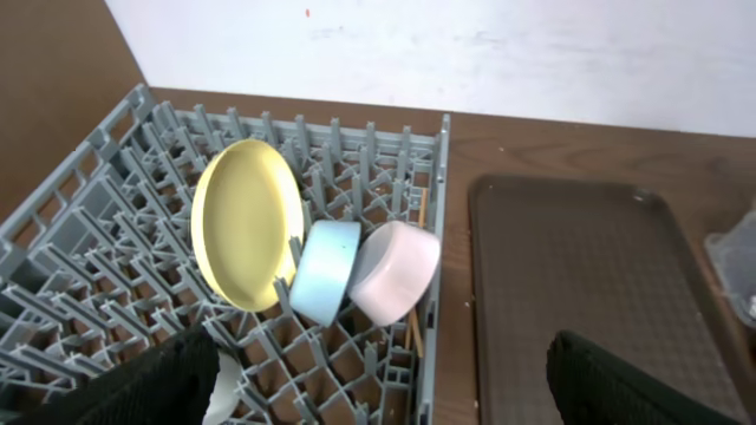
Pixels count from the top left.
Fingers open to 30 mm. Is the light-blue bowl at (326, 261) narrow enough for them? Reply YES or NO. Answer: NO.
Looking through the camera, how would the yellow plate at (248, 218) have to move, left/right, up/down and forward/back, to end up at the light-blue bowl at (326, 261)? Measure in millimeters. Answer: right: 96 / down: 40 / back: 60
